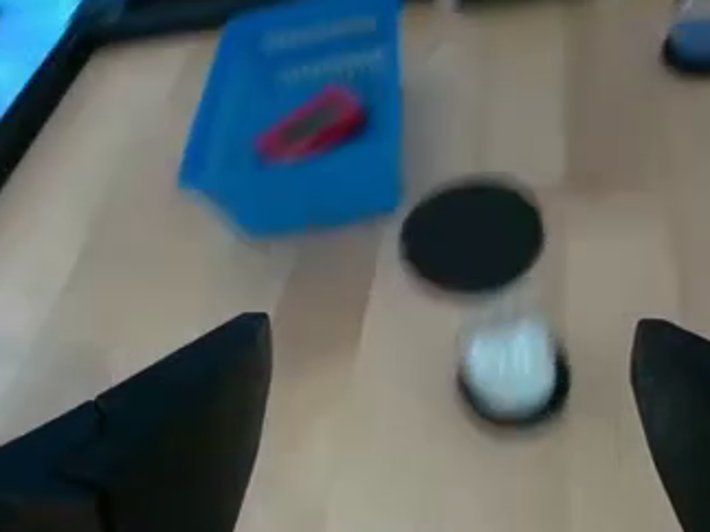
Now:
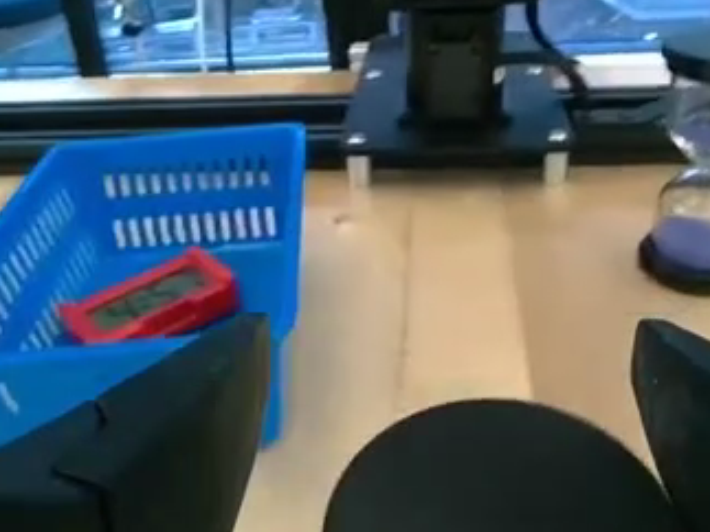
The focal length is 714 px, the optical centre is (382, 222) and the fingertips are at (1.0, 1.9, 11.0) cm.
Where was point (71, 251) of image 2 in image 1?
[255, 97]
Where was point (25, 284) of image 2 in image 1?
[234, 125]
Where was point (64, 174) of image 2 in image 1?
[239, 44]
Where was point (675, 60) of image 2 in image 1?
out of view
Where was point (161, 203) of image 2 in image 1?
[308, 54]
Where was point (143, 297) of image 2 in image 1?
[307, 124]
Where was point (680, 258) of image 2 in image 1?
[692, 51]
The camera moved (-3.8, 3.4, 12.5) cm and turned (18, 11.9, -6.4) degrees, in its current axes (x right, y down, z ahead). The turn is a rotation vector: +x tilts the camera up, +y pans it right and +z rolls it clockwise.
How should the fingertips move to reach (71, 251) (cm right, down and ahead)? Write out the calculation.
Same point in image 1: (255, 97)
Lens distortion: small
With the camera's turn undone = (255, 97) rotated by (-18, -11.9, 6.4) degrees = (98, 300)
Disparity in y = 300 - 251 = 49 px
Pixels from centre = 300 - 222 = 78 px
Depth = (focal length * move down - pixels from centre * move ahead) / disparity = (714 * 3.4 - 78 * 12.5) / 49 = (2427.6 - 975) / 49 = 1452.6 / 49 = 29.6 cm
Right of the camera = (x - centre x) * depth / focal length = (71 - 382) * 29.6 / 714 = -12.9 cm
Down from the camera = (y - centre y) * depth / focal length = (251 - 222) * 29.6 / 714 = 1.2 cm
Offset = (right, down, depth) - fingertips = (-12.9, 1.2, 29.6) - (1.0, 1.9, 11.0) = (-13.9, -0.7, 18.6) cm
Between the fingers? no
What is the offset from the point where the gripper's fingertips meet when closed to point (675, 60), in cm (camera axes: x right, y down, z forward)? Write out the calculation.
Same point in image 1: out of view, so can't triangulate
Depth ~ 25.9 cm
Right of the camera = (x - centre x) * depth / focal length = (675 - 382) * 25.9 / 714 = 10.6 cm
Down from the camera = (y - centre y) * depth / focal length = (60 - 222) * 25.9 / 714 = -5.9 cm
Offset = (right, down, depth) - fingertips = (10.6, -5.9, 25.9) - (1.0, 1.9, 11.0) = (9.6, -7.8, 14.9) cm
Between the fingers? no
